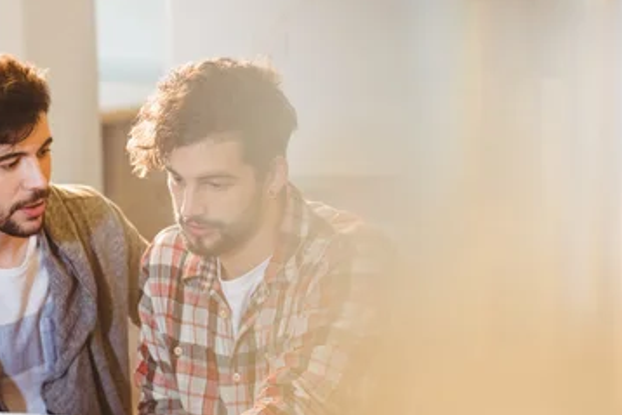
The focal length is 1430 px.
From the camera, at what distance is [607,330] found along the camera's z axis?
1.69m

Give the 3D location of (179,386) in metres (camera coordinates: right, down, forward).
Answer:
(-0.18, 0.24, 1.92)

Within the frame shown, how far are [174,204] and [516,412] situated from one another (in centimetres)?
52

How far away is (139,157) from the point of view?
1.91 meters

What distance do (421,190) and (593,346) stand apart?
280 mm

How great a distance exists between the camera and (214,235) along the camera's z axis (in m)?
1.87

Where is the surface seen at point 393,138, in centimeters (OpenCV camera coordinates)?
(10, -9, 175)

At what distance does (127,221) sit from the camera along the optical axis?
6.49 feet

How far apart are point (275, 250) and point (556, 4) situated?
1.60 feet

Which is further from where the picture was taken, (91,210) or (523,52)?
(91,210)

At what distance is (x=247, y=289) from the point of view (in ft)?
6.17

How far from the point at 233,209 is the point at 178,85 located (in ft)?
0.58

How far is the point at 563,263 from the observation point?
1.70 metres

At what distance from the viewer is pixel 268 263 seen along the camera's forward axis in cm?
187

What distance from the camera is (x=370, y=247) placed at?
1.81 meters

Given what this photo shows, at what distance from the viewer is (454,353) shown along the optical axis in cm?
178

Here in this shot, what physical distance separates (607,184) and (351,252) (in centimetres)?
35

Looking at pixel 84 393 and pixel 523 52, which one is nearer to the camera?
pixel 523 52

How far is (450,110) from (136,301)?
54 centimetres

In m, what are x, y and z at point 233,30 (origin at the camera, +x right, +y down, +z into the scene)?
(-0.10, -0.23, 1.83)
